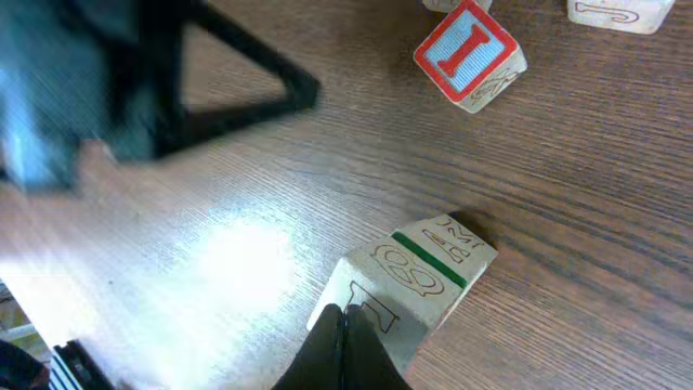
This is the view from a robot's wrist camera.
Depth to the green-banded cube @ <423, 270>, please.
approx. 11.2 centimetres

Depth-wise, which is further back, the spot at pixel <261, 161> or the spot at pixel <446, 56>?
the spot at pixel <261, 161>

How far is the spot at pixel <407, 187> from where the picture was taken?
approx. 18.4 centimetres

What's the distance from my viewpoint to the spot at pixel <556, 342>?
approx. 15.1 centimetres

